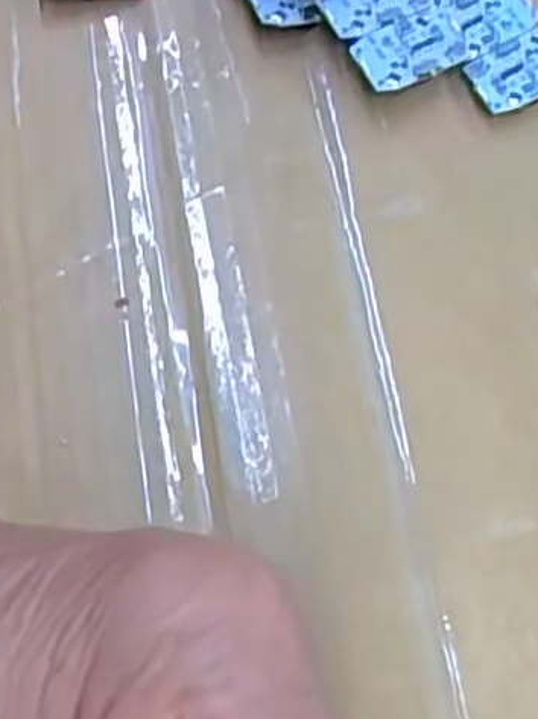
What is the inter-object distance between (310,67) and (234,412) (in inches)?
3.87

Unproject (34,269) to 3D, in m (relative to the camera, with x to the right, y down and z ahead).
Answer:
(-0.058, -0.022, 0.235)

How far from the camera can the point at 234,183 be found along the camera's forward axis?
0.245 metres

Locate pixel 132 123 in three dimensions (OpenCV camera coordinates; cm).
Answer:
(-3.6, -6.2, 25.1)

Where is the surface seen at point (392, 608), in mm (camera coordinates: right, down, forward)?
(27, 55, 210)

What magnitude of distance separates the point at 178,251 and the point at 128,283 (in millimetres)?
15

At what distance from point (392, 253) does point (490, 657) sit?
3.90 inches

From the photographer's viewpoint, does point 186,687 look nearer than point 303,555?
Yes

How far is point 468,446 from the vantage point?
0.224 m

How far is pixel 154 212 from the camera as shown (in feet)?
0.799

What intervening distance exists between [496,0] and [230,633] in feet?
0.672

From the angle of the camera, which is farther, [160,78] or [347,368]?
[160,78]

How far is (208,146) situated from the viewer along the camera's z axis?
0.248m

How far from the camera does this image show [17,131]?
0.250 m

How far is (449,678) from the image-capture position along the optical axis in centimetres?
20.6

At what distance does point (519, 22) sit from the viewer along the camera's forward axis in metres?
0.257

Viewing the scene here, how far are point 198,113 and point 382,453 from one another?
0.102 m

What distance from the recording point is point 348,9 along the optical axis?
9.88 inches

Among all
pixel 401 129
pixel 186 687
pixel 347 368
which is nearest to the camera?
pixel 186 687

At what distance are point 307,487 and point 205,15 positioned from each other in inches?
5.27

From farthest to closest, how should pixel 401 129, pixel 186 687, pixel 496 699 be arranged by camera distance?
pixel 401 129, pixel 496 699, pixel 186 687

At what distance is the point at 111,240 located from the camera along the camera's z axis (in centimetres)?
23.9

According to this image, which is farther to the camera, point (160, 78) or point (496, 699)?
point (160, 78)
